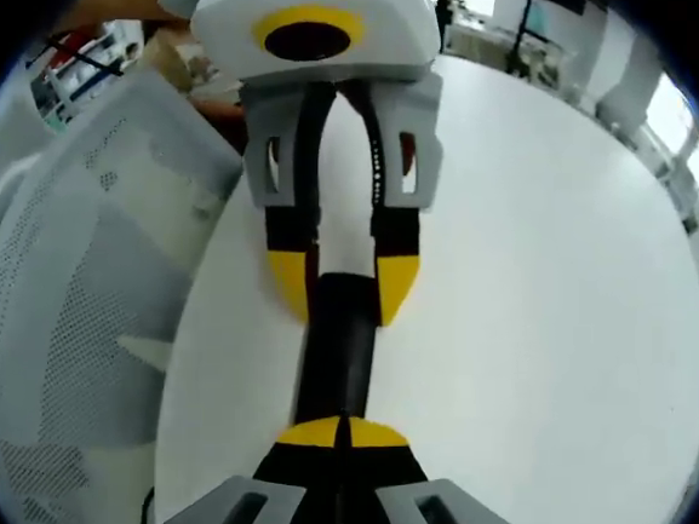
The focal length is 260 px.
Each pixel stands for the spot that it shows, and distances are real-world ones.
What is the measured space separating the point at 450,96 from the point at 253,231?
324mm

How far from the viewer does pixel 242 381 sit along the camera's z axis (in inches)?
5.36

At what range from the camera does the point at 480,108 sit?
280 millimetres

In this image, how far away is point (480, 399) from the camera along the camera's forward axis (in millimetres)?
127

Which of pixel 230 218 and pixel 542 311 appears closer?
pixel 542 311

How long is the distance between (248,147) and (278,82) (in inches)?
1.42

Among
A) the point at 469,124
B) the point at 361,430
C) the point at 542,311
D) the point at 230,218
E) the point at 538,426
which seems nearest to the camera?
the point at 361,430

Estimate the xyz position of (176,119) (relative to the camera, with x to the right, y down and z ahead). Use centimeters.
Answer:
(-14.4, -12.9, 15.7)

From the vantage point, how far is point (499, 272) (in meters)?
0.166

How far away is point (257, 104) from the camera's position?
0.099 meters

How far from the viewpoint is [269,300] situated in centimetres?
16.0

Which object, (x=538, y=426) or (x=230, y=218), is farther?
(x=230, y=218)

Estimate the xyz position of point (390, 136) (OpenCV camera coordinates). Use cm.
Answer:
(1.8, -5.6, 10.2)

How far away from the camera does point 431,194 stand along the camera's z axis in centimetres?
11.3

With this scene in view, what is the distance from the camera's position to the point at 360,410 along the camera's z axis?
123mm

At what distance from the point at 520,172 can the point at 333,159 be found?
195 mm

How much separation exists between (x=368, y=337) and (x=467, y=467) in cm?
10.8

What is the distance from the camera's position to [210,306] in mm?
159

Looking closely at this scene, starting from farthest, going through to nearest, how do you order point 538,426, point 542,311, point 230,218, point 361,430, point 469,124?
1. point 469,124
2. point 230,218
3. point 542,311
4. point 538,426
5. point 361,430

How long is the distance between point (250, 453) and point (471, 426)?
13.8 centimetres

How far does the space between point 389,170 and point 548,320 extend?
0.160 metres

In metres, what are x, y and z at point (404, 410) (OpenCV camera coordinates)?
(0.032, 0.085, 0.127)

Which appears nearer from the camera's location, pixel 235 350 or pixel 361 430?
pixel 361 430
